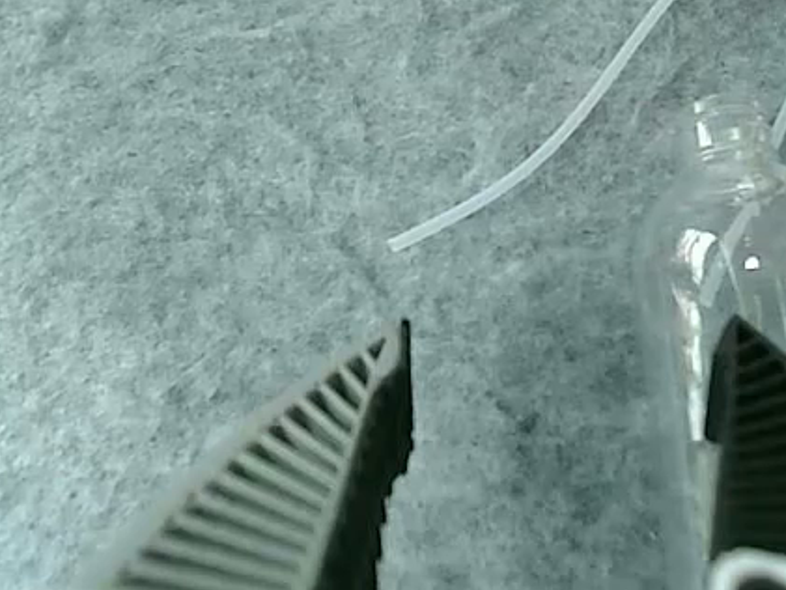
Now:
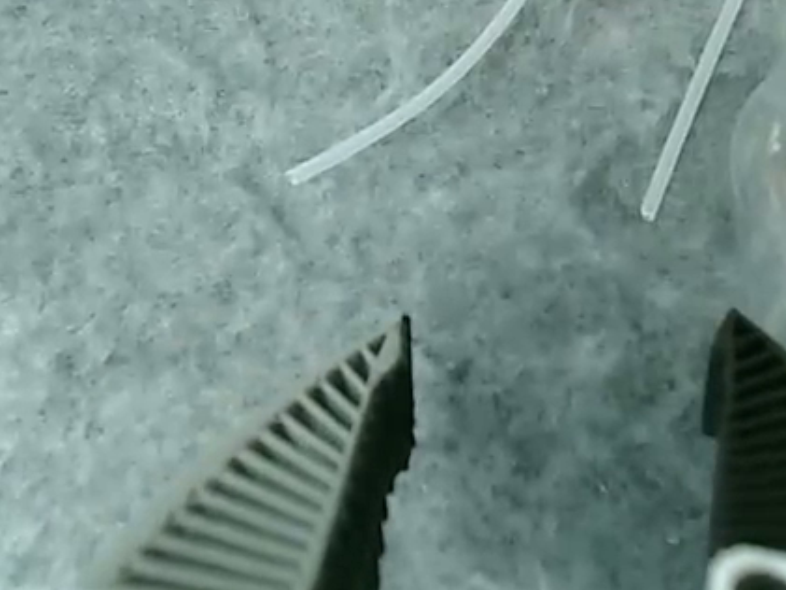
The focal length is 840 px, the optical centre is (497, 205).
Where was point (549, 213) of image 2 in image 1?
[611, 288]
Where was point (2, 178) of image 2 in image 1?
[128, 229]
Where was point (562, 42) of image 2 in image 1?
[628, 137]
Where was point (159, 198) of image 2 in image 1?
[265, 255]
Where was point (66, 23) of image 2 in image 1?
[189, 96]
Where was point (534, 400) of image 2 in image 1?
[593, 454]
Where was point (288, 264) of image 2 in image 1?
[378, 319]
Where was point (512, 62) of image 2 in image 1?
[583, 153]
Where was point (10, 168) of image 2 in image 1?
[135, 222]
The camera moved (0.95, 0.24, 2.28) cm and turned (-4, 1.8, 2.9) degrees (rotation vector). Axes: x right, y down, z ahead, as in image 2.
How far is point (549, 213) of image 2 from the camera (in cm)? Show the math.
Match in image 1: (611, 288)
Lens distortion: small
Without the rotation = (611, 288) rotated by (4, -1.8, -2.9) degrees = (586, 224)
Parallax in x = 586 - 549 = 37 px
Pixels from centre = 586 - 497 = 89 px
Depth = (focal length * move right - pixels from centre * move ahead) / parallax = (840 * 0.95 - 89 * 2.28) / 37 = (798 - 202.92) / 37 = 595.08 / 37 = 16.1 cm
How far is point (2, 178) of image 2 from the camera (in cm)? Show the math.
Match in image 1: (128, 229)
Lens distortion: small
Without the rotation = (128, 229) rotated by (4, -1.8, -2.9) degrees = (96, 190)
Parallax in x = 96 - 2 = 94 px
Pixels from centre = 96 - 497 = -401 px
Depth = (focal length * move right - pixels from centre * move ahead) / parallax = (840 * 0.95 - (-401) * 2.28) / 94 = (798 - (-914.28)) / 94 = 1712.28 / 94 = 18.2 cm
